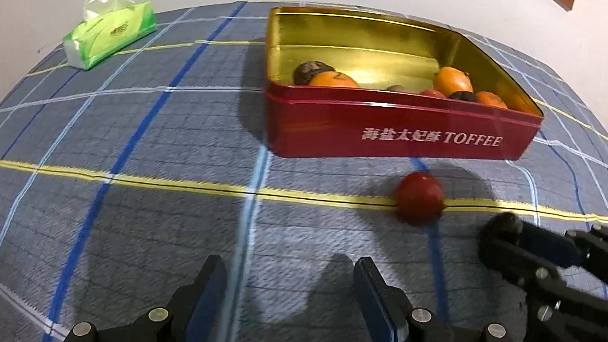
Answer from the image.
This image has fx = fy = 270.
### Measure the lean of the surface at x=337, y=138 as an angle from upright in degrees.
2

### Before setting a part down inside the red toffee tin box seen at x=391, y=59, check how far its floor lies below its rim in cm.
5

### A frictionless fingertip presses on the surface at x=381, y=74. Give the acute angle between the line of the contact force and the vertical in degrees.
1

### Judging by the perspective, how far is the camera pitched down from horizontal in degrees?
49

